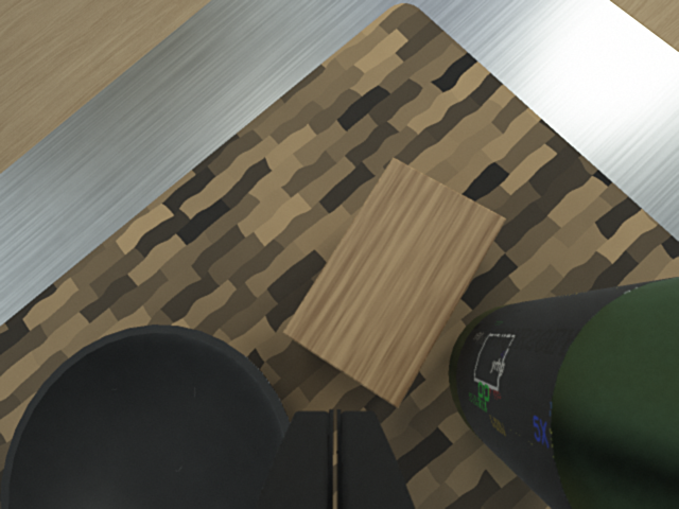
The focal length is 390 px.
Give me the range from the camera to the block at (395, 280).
about 132 millimetres
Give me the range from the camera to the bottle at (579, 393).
about 67 millimetres
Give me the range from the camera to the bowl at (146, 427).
about 166 millimetres
